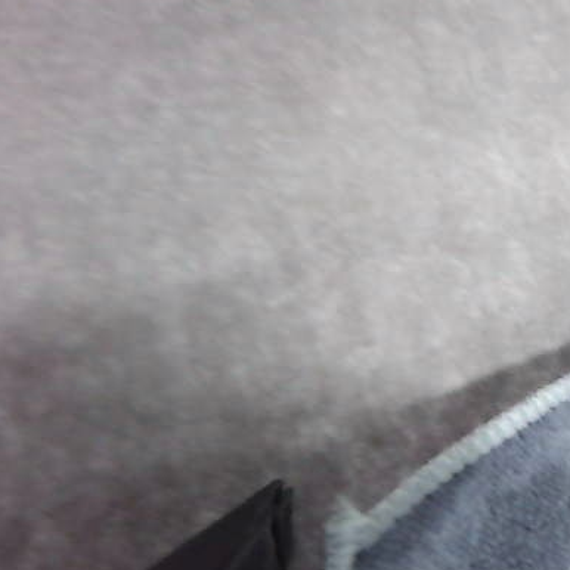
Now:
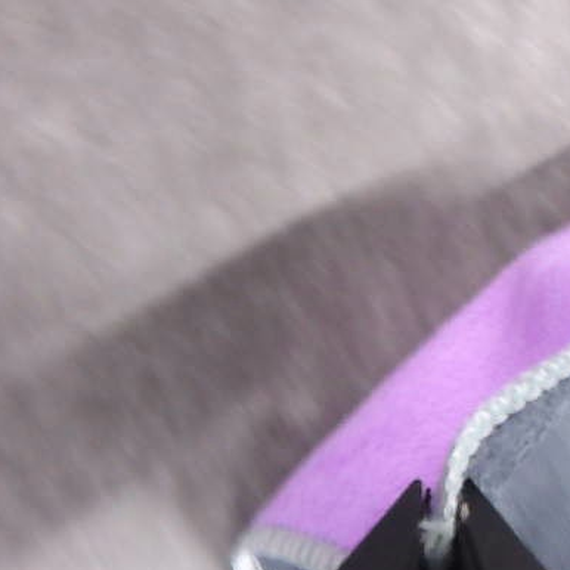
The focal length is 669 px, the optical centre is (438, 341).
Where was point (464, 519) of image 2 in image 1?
on the gripper
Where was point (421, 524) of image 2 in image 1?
on the gripper
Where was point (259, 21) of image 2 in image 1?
[533, 322]
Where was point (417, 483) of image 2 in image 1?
on the gripper
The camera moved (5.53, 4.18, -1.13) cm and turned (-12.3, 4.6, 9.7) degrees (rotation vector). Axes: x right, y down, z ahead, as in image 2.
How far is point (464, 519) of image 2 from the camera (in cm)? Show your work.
Match in image 1: it moves with the camera, so can't triangulate
Depth ≈ 10.8 cm
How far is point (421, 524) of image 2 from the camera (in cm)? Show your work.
Match in image 1: it moves with the camera, so can't triangulate
Depth ≈ 10.6 cm
